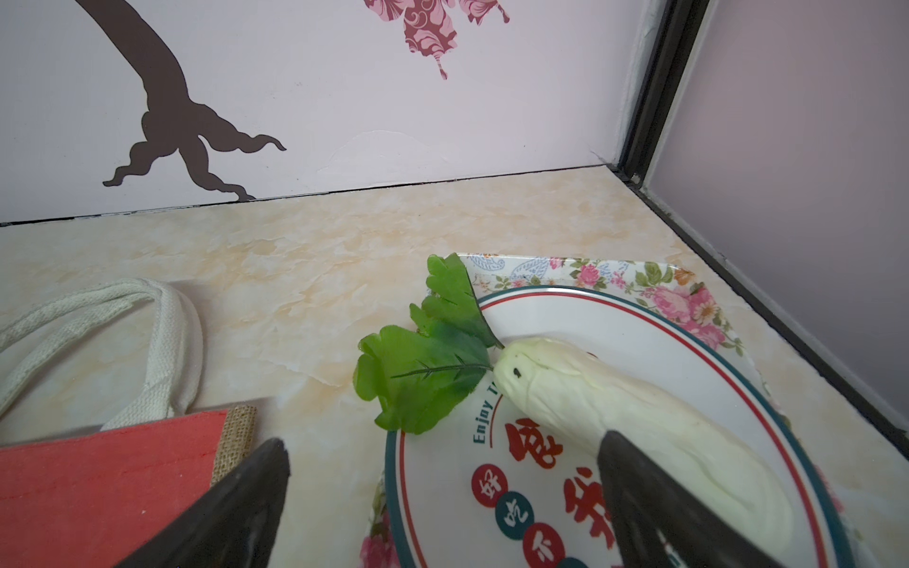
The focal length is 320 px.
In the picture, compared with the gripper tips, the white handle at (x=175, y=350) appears higher.
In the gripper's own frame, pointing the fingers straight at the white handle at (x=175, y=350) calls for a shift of 20.6cm to the left and 7.0cm down.
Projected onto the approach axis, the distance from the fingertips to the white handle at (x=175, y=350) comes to 12.8cm.
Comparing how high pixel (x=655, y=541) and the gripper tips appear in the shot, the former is lower.
